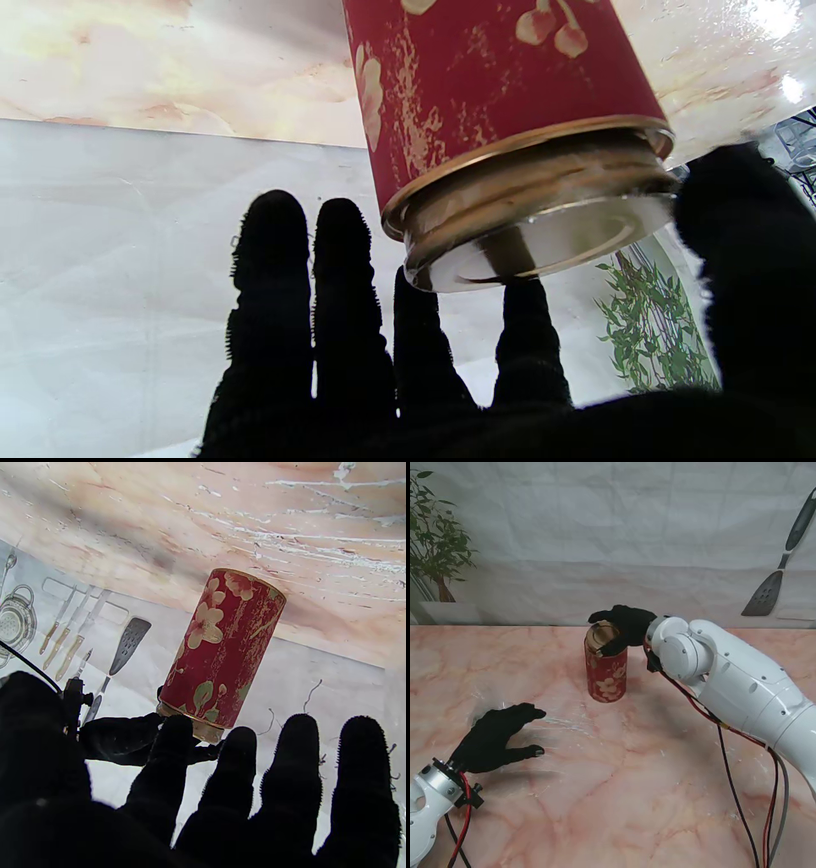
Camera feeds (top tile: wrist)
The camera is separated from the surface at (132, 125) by 260 millimetres.
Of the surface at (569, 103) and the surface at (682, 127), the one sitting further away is the surface at (682, 127).
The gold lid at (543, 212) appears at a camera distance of 86 millimetres.
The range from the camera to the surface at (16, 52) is 189 millimetres.
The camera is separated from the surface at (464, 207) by 90 millimetres.
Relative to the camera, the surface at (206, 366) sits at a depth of 248 millimetres.
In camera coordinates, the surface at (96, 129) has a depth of 257 millimetres.
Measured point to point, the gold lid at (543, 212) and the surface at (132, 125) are 309 millimetres apart.
